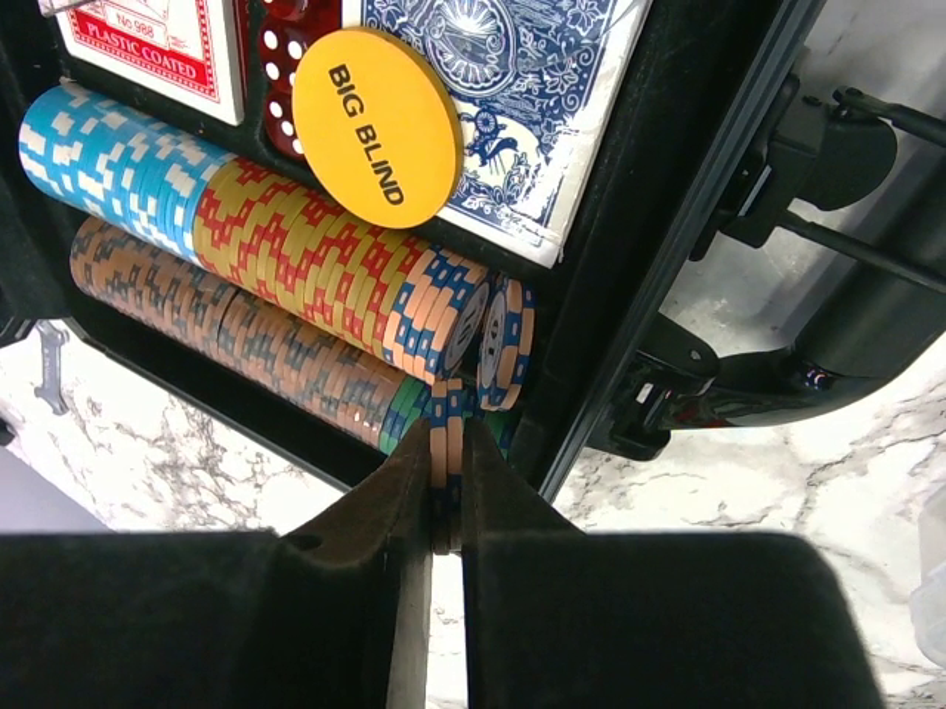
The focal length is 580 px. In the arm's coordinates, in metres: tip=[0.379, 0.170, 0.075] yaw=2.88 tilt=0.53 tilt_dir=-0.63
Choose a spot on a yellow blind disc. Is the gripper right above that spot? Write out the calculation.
Yellow blind disc: pixel (373, 110)
Where the gripper would land: (481, 397)
Gap right in the picture ≈ -0.034 m
Gap up in the picture ≈ 0.069 m
Picture right, in the arm's axes = (cos(yaw), sin(yaw)) = (cos(2.88), sin(2.88)) = (-0.966, 0.259)
Picture up, in the arm's axes = (-sin(yaw), cos(yaw)) = (-0.259, -0.966)
Move = gap right × picture right + gap up × picture up = -0.034 × (-0.966, 0.259) + 0.069 × (-0.259, -0.966) = (0.015, -0.075) m
New position = tip + move = (0.379, 0.170) + (0.015, -0.075) = (0.394, 0.095) m
Distance to move = √(0.015² + (-0.075)²) = 0.076 m
Lined up (within 0.02 m)? 0.076 ≥ 0.02, so no
